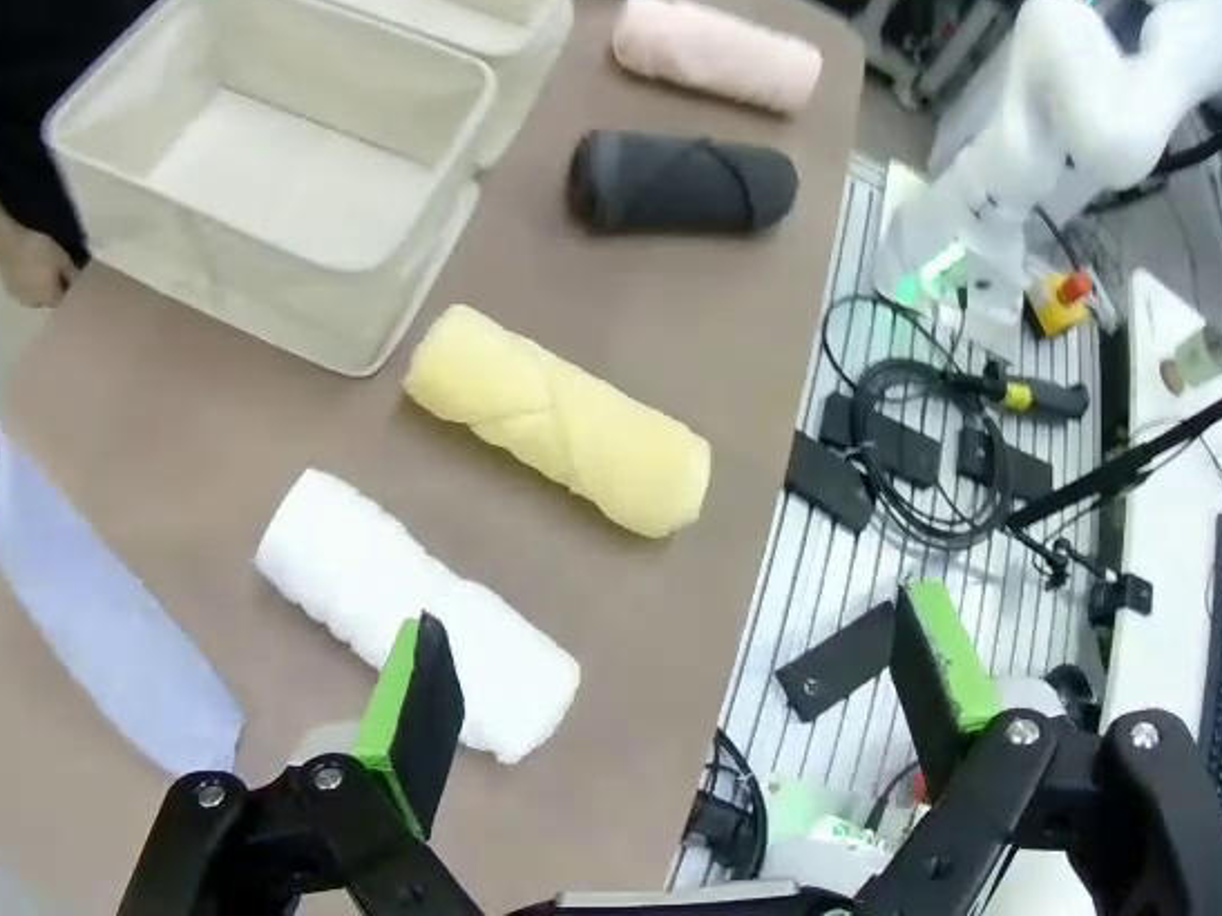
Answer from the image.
For someone being photographed and looking back at this camera, is the blue towel seen at 117,642 on their right or left?

Right

Would a gripper nudging the white roll seen at 336,552 straight to the image's closest side edge push it right or left?

Left

With x increasing rightward, is the step dx from the white roll seen at 336,552 to the image centre positive?

Yes

Would a gripper starting at the left edge of the image have less or more risk of hitting the blue towel seen at 117,642 than one at the right edge?

More

